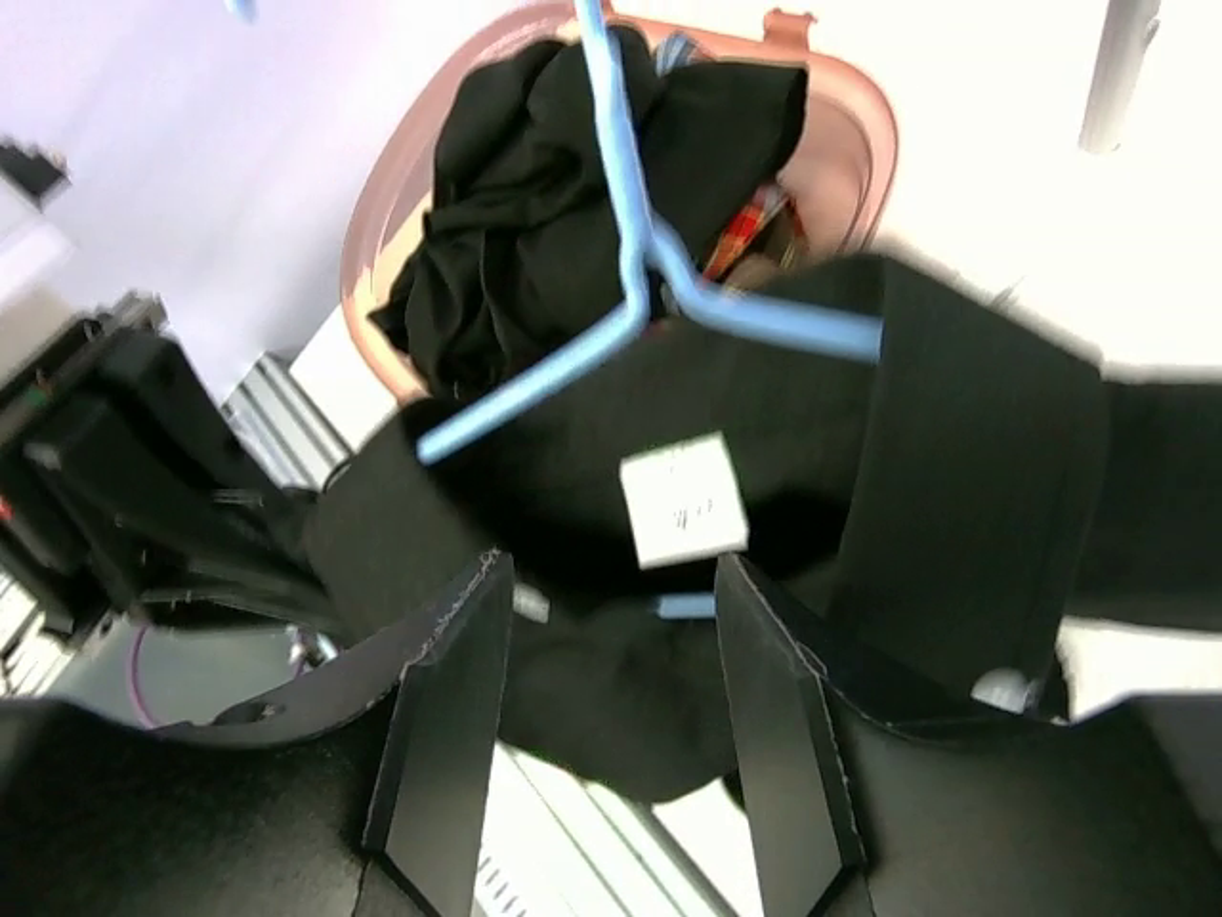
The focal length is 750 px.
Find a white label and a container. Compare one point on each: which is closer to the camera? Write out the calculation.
White label: pixel (682, 501), depth ≈ 20.0 cm
Container: pixel (841, 115), depth ≈ 48.8 cm
Comparison: 20.0 < 48.8
Closer to the camera: white label
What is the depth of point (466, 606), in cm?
11.1
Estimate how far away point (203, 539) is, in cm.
23.1
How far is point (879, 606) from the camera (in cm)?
16.5
